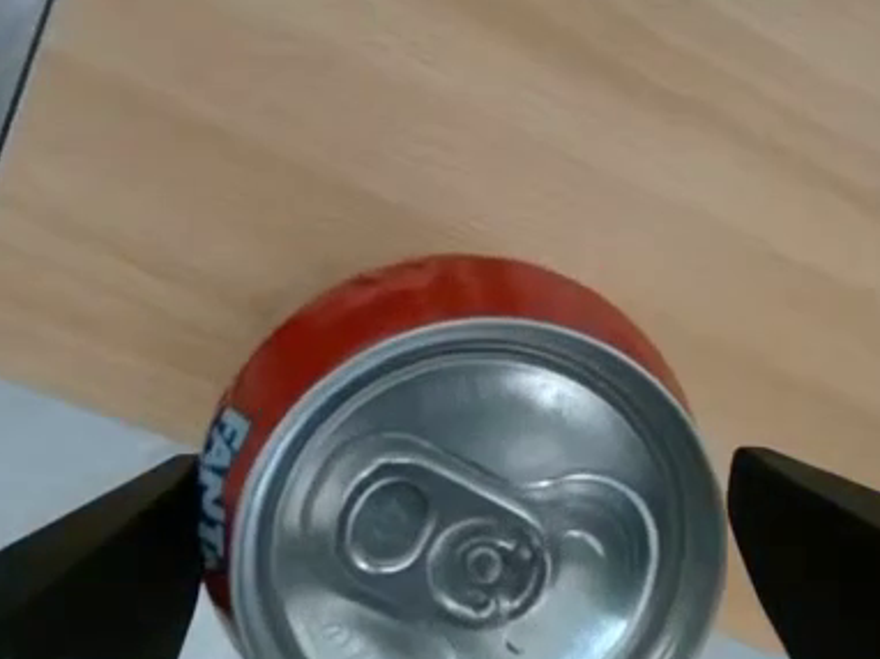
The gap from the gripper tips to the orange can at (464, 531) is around 0.021 metres.
